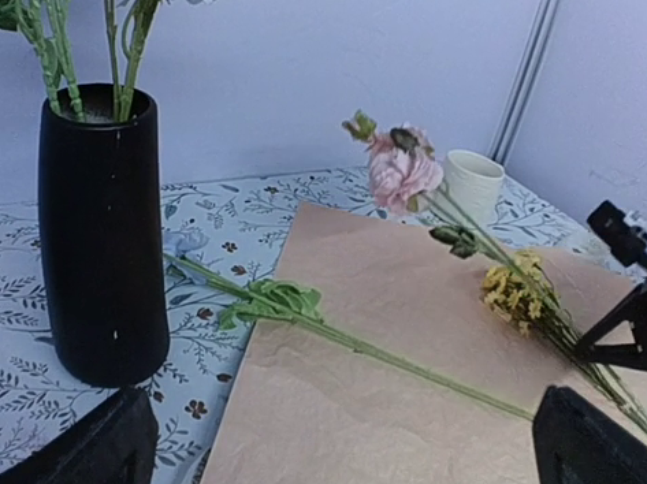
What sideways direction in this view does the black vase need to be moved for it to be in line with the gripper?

Right.

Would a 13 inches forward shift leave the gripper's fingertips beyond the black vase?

Yes.

